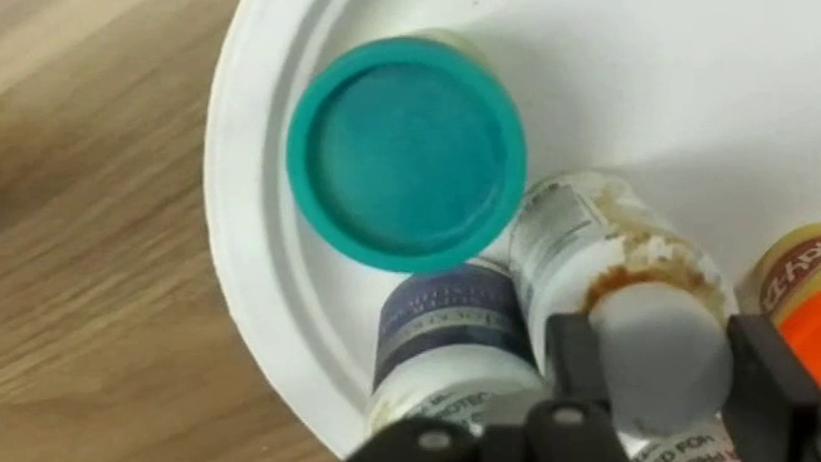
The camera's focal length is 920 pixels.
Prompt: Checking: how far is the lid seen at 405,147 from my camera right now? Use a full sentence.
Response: In camera coordinates, the lid seen at 405,147 has a depth of 19.8 cm.

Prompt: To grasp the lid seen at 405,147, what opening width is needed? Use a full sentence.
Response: A grasp on the lid seen at 405,147 requires a jaw opening of about 5.0 cm.

